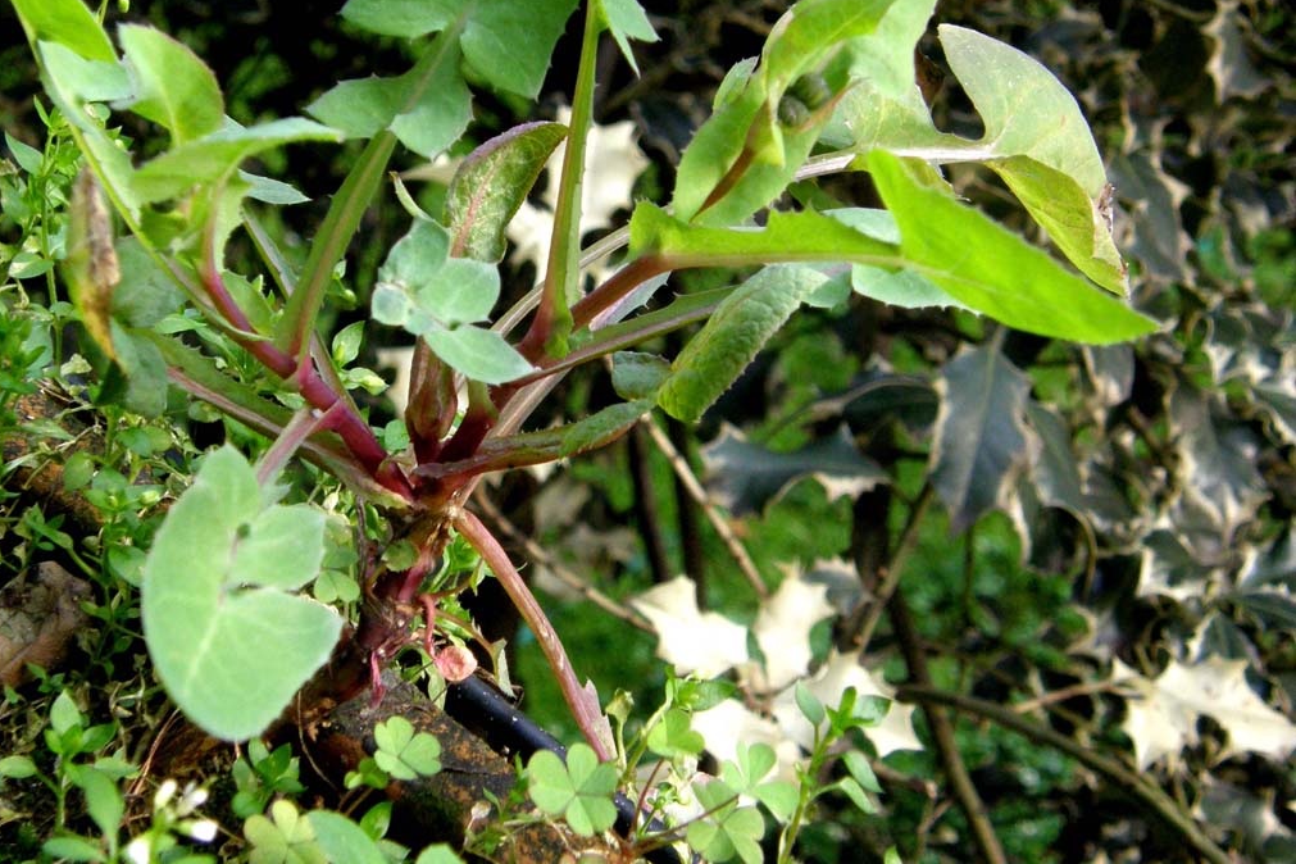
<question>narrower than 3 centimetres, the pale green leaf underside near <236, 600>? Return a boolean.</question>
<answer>False</answer>
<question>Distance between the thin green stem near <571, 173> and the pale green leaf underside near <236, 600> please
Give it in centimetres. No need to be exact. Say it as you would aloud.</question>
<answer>Fifteen centimetres.</answer>
